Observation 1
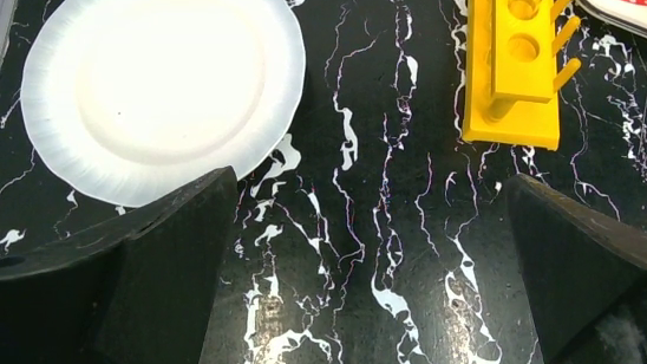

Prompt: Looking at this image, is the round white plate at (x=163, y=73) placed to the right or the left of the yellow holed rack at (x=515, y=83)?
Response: left

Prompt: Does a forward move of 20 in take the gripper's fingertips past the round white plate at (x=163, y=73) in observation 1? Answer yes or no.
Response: yes

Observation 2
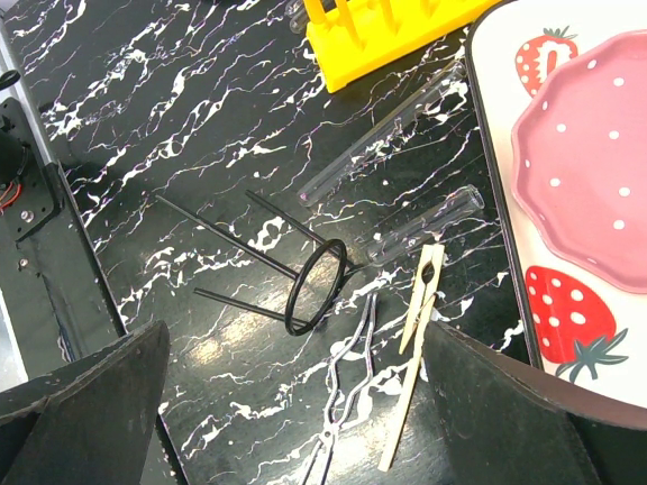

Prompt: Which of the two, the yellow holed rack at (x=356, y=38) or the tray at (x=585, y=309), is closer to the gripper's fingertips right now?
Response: tray

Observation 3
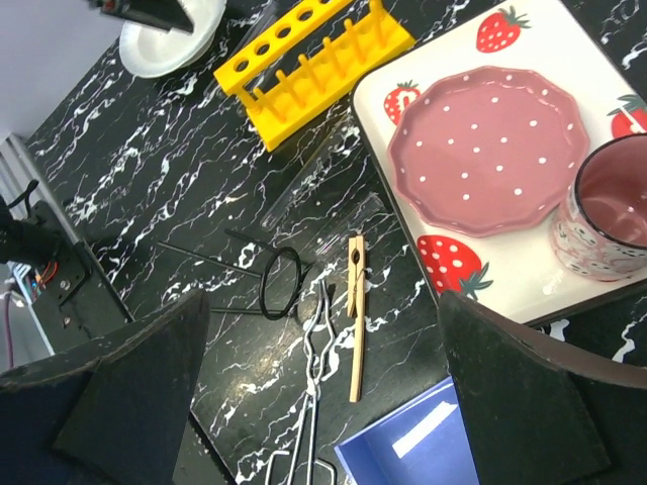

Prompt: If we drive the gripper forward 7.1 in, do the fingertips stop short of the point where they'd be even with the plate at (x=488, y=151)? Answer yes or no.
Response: yes

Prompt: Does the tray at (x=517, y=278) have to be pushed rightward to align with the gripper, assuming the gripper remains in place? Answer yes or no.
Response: no

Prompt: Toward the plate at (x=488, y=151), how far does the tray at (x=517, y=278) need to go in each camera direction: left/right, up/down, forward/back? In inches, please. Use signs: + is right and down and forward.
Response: -0.6, -5.3, +1.4

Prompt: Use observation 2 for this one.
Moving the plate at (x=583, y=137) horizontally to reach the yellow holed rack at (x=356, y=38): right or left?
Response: left

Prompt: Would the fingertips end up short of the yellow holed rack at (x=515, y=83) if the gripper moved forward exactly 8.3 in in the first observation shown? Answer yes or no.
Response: no

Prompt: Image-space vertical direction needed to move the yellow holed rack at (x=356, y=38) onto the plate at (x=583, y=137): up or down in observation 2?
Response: down

